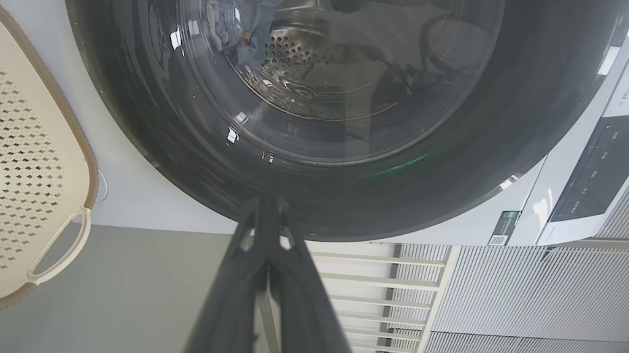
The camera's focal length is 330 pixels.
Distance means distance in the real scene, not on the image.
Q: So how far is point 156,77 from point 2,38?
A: 164 millimeters
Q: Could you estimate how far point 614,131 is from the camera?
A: 333 millimeters
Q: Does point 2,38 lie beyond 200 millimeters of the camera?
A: yes
